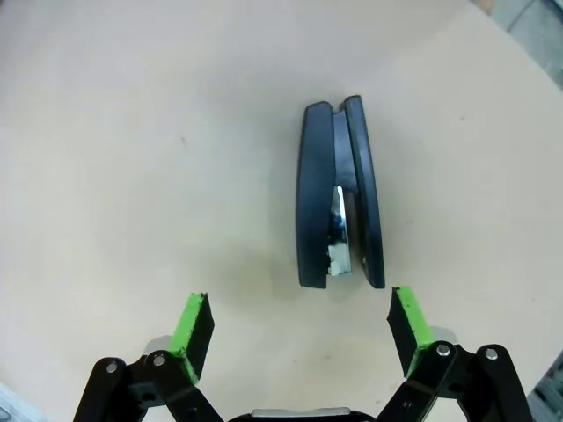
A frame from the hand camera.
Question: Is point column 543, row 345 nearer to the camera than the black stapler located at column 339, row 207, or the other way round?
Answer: black stapler located at column 339, row 207

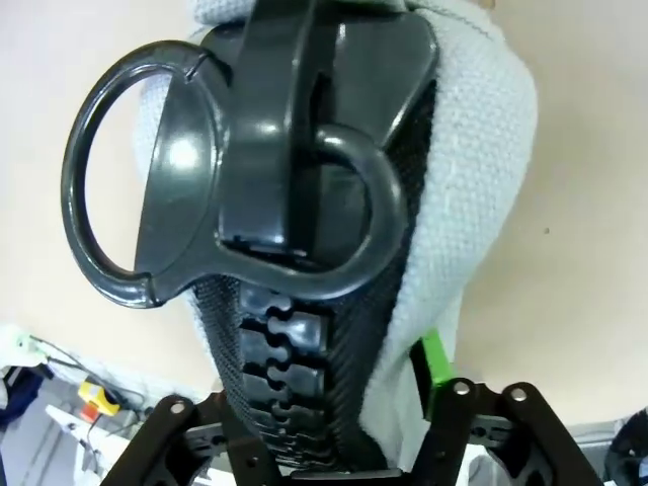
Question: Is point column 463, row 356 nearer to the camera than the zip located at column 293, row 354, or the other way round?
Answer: zip located at column 293, row 354

